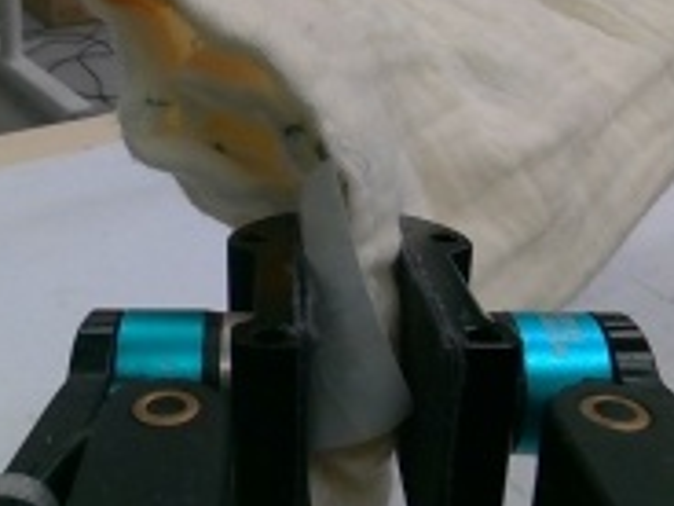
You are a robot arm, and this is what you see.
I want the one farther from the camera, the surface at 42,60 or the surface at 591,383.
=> surface at 42,60
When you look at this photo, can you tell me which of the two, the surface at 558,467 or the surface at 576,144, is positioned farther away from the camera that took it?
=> surface at 576,144
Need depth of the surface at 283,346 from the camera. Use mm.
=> 79
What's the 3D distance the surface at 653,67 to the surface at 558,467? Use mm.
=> 176
